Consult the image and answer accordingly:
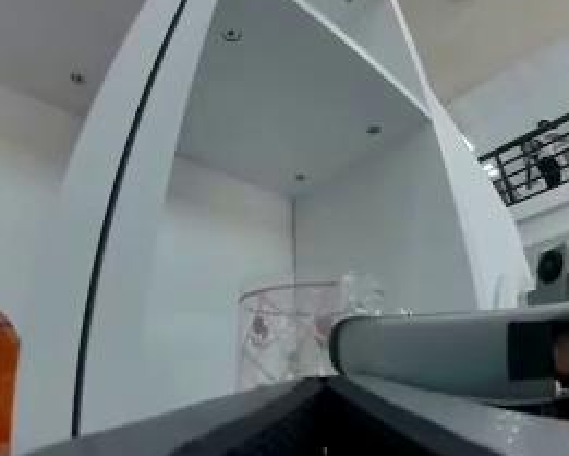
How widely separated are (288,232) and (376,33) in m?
0.336

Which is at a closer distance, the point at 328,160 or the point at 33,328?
the point at 33,328

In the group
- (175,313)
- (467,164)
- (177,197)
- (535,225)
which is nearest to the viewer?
(175,313)

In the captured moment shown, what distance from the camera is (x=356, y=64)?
0.276 m

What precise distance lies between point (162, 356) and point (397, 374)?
27.5 centimetres

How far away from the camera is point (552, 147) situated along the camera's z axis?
10.120ft

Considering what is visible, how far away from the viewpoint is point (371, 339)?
0.356 ft

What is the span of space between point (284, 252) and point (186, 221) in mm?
144

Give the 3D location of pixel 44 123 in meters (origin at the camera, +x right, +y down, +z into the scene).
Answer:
(-0.257, -0.108, 0.304)

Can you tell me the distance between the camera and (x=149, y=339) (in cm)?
31.0

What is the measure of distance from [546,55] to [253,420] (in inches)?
225.70

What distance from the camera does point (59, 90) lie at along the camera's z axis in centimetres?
29.6

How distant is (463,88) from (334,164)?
5.118 meters

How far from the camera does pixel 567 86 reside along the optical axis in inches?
145.89

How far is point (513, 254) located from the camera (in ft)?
4.671

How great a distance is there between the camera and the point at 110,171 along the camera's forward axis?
0.330ft

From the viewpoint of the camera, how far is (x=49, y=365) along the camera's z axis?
0.073 meters

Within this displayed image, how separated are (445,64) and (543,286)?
5.160 metres

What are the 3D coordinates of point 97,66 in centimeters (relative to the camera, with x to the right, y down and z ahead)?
(-18.1, -15.1, 27.5)

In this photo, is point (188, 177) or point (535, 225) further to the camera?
point (535, 225)

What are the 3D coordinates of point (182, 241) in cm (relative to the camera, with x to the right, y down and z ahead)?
(-11.6, 1.5, 36.9)

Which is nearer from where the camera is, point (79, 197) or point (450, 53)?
point (79, 197)

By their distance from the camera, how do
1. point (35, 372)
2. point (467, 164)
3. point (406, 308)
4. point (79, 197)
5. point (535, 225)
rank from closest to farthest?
point (35, 372) → point (79, 197) → point (406, 308) → point (467, 164) → point (535, 225)
